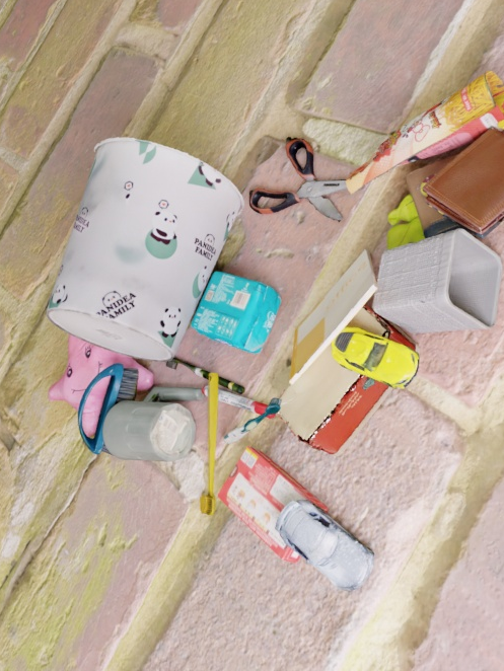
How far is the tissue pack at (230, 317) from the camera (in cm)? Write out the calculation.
Edge pixels: (200, 298), (273, 323)
Physical size parallel to the image plane ~ 10.7 cm
Size in the image = sqrt((273 - 200)**2 + (323 - 298)**2) = 77 px
Focal length ~ 930 px
Distance from the camera = focal length * physical size / size in the image = 930 * 10.7 / 77 = 129.2 cm
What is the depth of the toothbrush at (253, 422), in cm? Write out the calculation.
Edge pixels: (223, 444), (281, 400)
Physical size parallel to the image plane ~ 8.9 cm
Size in the image = sqrt((281 - 223)**2 + (444 - 400)**2) = 73 px
Distance from the camera = focal length * physical size / size in the image = 930 * 8.9 / 73 = 113.4 cm
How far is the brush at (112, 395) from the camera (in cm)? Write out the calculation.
Edge pixels: (135, 369), (89, 450)
Physical size parallel to the image plane ~ 13.5 cm
Size in the image = sqrt((135 - 89)**2 + (450 - 369)**2) = 93 px
Distance from the camera = focal length * physical size / size in the image = 930 * 13.5 / 93 = 135.0 cm
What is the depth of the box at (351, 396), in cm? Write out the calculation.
Edge pixels: (391, 323), (298, 439)
Physical size parallel to the image plane ~ 17.3 cm
Size in the image = sqrt((391 - 298)**2 + (439 - 323)**2) = 149 px
Distance from the camera = focal length * physical size / size in the image = 930 * 17.3 / 149 = 108.0 cm
